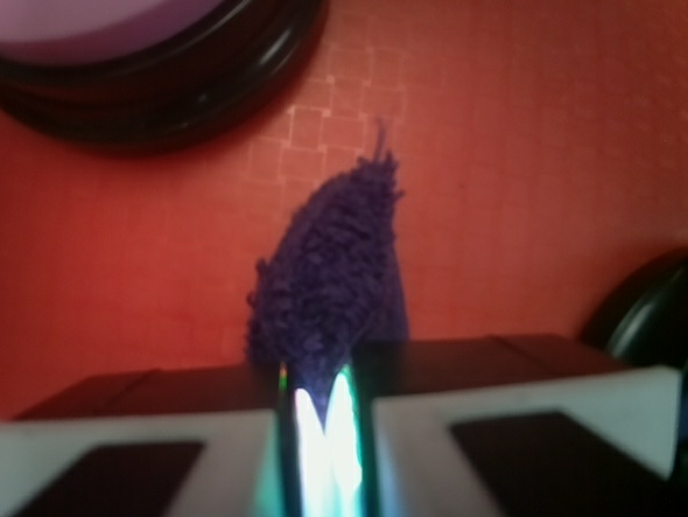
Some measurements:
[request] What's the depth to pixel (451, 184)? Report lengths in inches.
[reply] About 3.6 in
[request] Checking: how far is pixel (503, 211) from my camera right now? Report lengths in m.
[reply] About 0.093 m
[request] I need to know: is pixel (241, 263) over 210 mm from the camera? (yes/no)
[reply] No
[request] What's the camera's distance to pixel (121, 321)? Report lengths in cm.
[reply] About 8.6 cm
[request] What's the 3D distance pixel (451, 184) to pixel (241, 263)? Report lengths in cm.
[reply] About 5.3 cm
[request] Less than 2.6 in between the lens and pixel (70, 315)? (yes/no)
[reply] No
